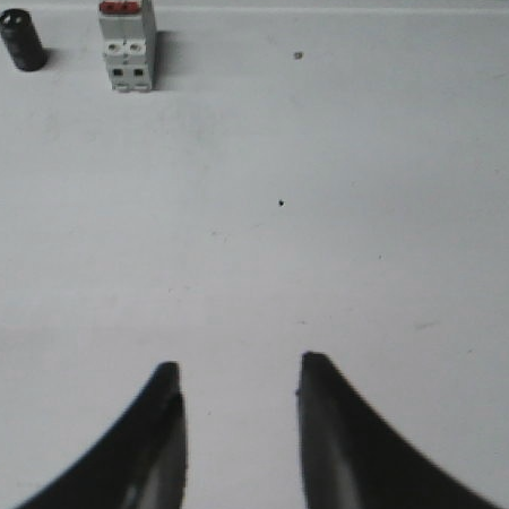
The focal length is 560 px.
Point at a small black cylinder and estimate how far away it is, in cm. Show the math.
Pixel: (16, 28)
Edge pixels: (7, 47), (35, 32)
Size in pixels = √((35 − 7)² + (47 − 32)²) = 32 px
Physical size ≈ 2.7 cm
Distance from the camera = focal length × physical size ÷ size in pixels = 560 × 2.7 ÷ 32 = 47.2 cm
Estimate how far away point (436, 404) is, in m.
0.353
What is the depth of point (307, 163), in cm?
45.0
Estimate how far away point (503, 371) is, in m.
0.364
